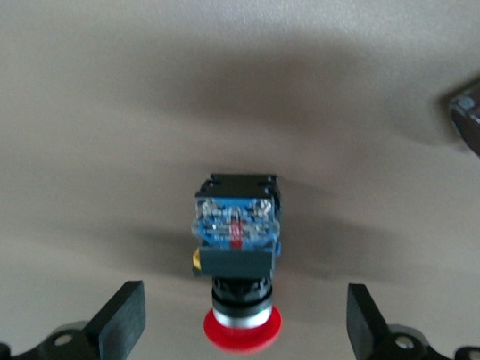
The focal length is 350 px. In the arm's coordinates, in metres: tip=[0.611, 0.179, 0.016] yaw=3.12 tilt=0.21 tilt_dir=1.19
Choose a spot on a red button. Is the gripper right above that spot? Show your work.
Red button: at (237, 261)
Where the gripper would land: (248, 290)
Offset right in the picture ≈ -0.003 m
Offset up in the picture ≈ 0.022 m
Picture right, in the arm's axes = (cos(yaw), sin(yaw)) = (cos(3.12), sin(3.12)) = (-1.000, 0.022)
Picture up, in the arm's axes = (-sin(yaw), cos(yaw)) = (-0.022, -1.000)
Move = offset right * picture right + offset up * picture up = -0.003 * (-1.000, 0.022) + 0.022 * (-0.022, -1.000) = (0.003, -0.022) m
Target = tip + move = (0.611, 0.179) + (0.003, -0.022) = (0.614, 0.157) m
Length of the move = sqrt(0.003^2 + (-0.022)^2) = 0.022 m
Lined up (within 0.02 m)? 0.022 >= 0.02, so no
